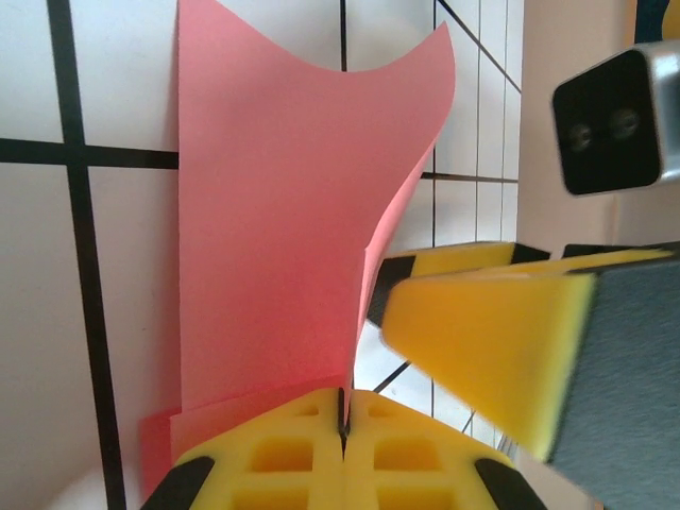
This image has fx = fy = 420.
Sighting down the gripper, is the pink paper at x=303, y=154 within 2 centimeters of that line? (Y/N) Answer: N
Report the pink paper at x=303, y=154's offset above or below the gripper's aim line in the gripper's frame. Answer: 4.5 centimeters up
